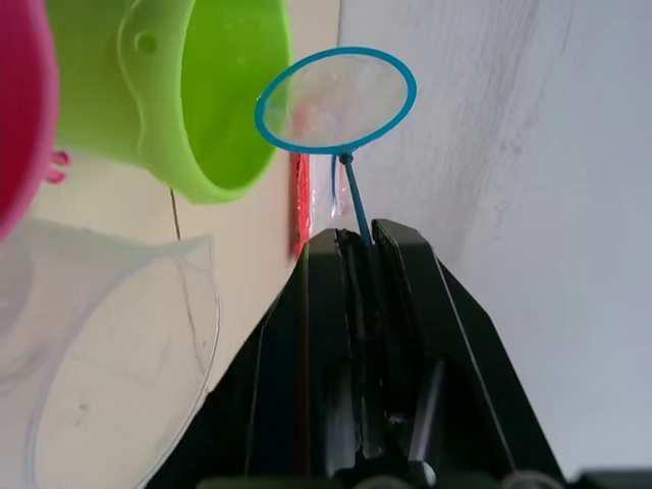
Give the depth of the point at (311, 73) relative to the camera. [inches] A rough figure will do. Write numbers in words.
Answer:
eight inches
Give the depth of the point at (434, 131) relative to the camera. [inches] A rough figure will do. Write numbers in words.
Answer:
twenty-six inches
Give the depth of the point at (555, 203) relative to the camera. [inches] A rough figure will do. Write numbers in words.
Answer:
twenty-five inches
